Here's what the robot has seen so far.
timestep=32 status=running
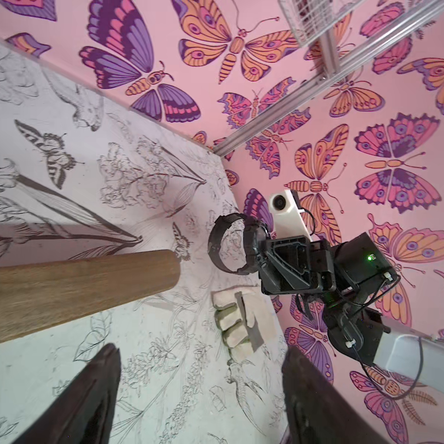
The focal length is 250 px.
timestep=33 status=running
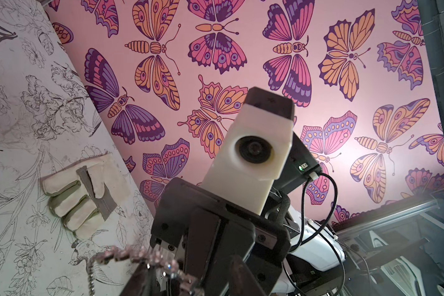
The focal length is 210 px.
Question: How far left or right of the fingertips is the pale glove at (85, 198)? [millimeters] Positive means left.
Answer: 225

